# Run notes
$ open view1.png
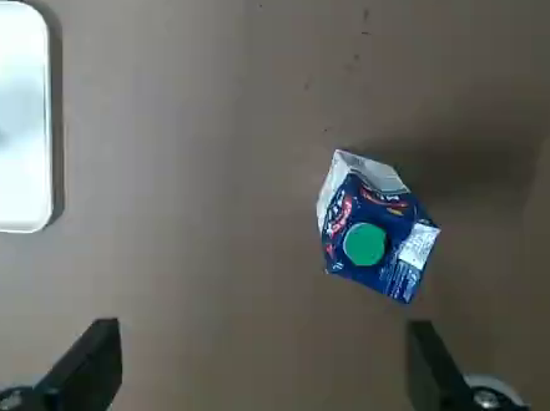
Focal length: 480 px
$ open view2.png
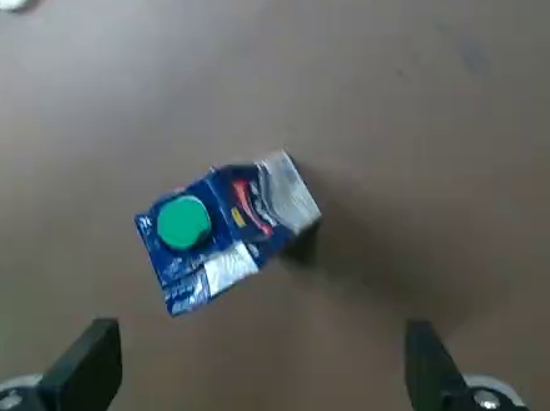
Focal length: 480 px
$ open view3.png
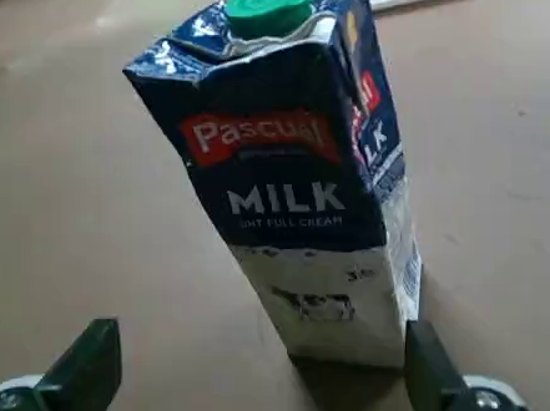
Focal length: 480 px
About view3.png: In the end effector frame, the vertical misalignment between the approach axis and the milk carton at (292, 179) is 4.4 centimetres up.
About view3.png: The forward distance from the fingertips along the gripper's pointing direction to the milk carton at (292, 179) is 2.2 centimetres.
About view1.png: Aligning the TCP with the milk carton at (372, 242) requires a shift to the right.
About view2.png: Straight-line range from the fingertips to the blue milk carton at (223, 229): 15.7 centimetres.
